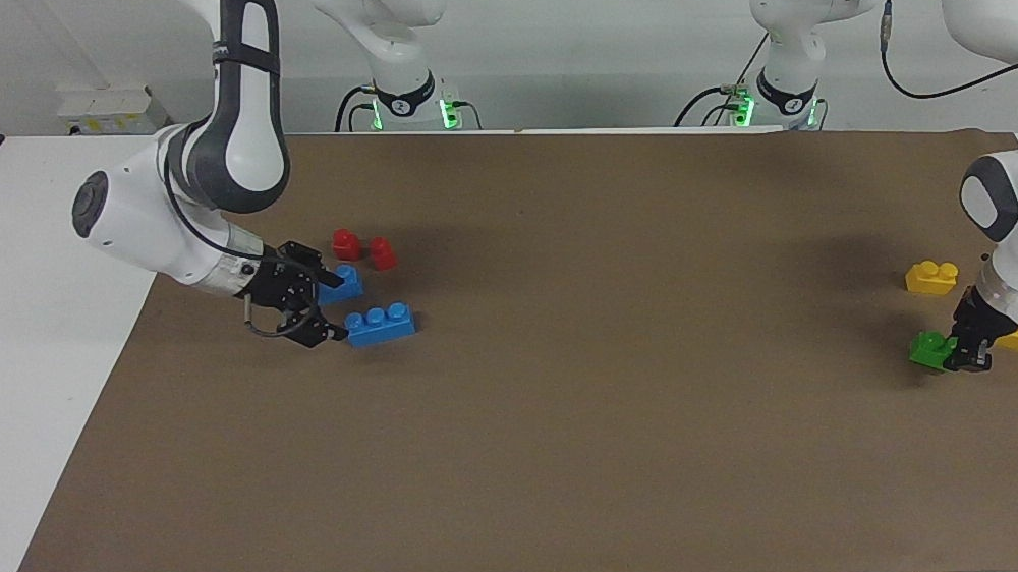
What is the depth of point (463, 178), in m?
1.17
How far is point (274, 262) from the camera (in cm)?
78.4
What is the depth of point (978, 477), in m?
0.86
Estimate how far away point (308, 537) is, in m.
0.81
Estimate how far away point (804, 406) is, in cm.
92.2
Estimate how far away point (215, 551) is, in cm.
79.6
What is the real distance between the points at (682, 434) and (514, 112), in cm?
138.3
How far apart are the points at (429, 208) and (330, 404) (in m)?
0.38
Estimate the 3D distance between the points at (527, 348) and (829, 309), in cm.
49.1
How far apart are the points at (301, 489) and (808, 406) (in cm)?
72.0
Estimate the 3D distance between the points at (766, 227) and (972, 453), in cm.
46.4
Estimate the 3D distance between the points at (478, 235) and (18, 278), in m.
0.74
